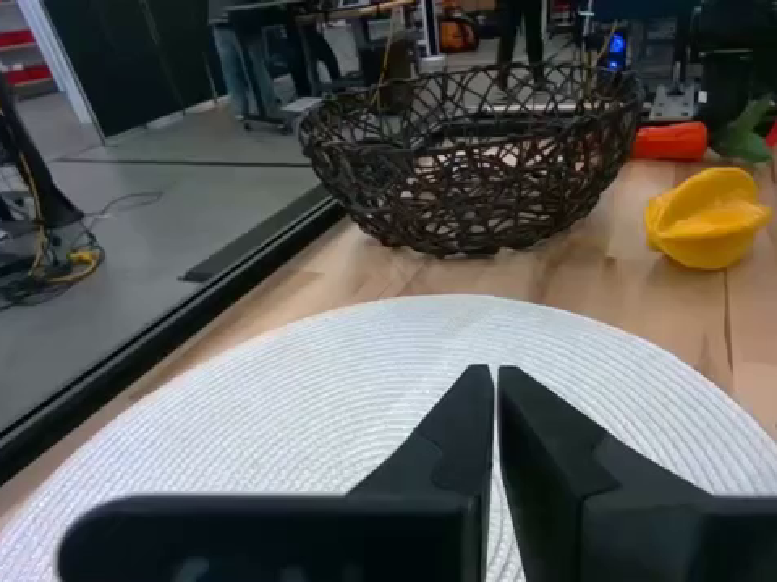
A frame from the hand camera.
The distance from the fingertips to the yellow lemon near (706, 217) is thirty-four centimetres.
